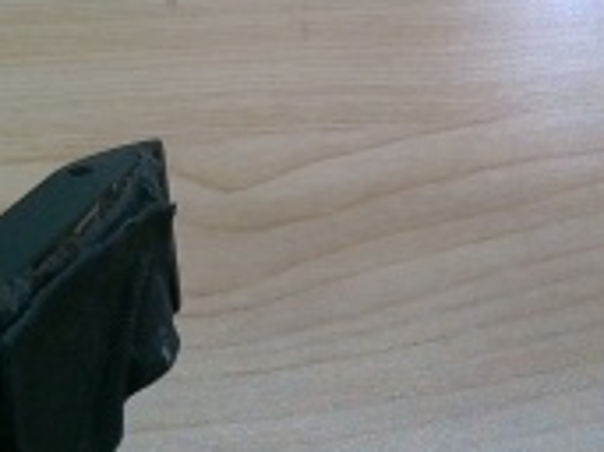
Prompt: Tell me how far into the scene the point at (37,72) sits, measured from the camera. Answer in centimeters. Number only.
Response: 19.5

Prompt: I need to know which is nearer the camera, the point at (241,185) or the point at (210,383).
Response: point at (210,383)

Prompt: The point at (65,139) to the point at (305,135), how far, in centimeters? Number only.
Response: 5.3

